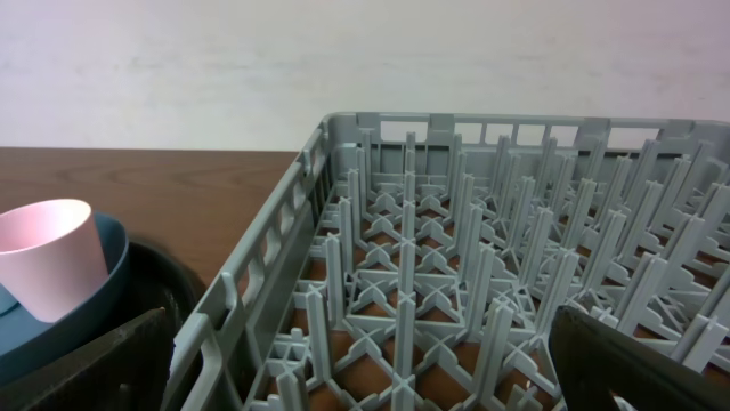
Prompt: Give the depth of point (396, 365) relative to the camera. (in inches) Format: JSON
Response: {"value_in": 9.8}

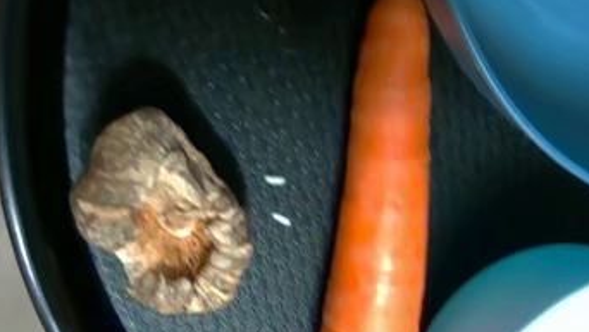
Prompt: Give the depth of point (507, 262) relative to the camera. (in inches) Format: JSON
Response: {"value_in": 7.9}

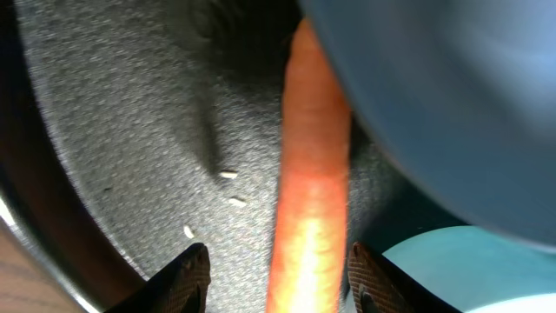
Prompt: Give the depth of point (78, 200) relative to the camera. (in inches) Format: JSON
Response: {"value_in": 4.5}

